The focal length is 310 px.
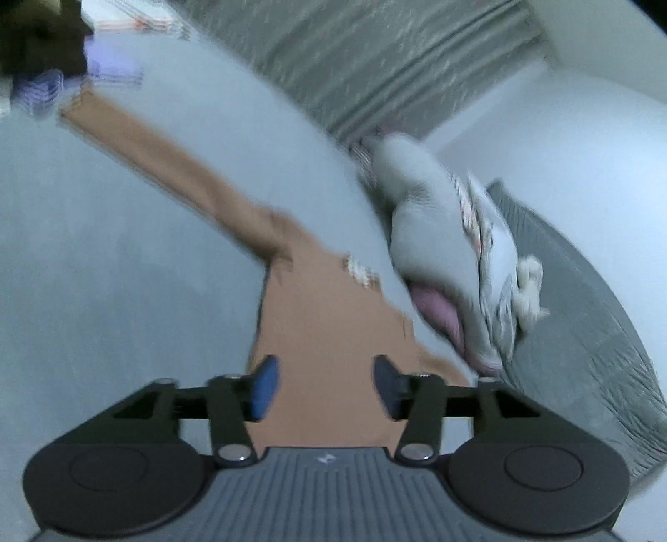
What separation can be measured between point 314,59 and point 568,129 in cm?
198.8

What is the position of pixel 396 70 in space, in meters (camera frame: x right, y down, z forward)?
(0.563, -1.750, 2.000)

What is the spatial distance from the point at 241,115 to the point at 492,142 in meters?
2.23

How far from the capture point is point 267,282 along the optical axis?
37.1 centimetres

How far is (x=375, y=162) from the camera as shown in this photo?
128.8 cm

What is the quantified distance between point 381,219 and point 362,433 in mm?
964

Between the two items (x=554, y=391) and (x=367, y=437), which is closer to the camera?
(x=367, y=437)

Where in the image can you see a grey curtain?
(375, 62)

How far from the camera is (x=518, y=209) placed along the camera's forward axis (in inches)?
58.76

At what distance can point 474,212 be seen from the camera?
102.1 centimetres

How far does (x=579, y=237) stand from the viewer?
119.2 centimetres

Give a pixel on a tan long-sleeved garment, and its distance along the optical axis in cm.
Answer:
(330, 317), 43.0 cm

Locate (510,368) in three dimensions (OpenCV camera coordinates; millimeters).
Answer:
(719, 314, 1025)

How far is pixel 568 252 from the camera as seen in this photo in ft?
3.78

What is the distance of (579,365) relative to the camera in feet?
2.76

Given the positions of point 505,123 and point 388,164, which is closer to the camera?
point 388,164

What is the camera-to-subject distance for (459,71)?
198.5 cm

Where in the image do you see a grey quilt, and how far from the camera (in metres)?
(583, 333), 0.889 metres

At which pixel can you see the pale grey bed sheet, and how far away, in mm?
(104, 250), 219 mm

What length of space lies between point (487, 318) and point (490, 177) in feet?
5.07
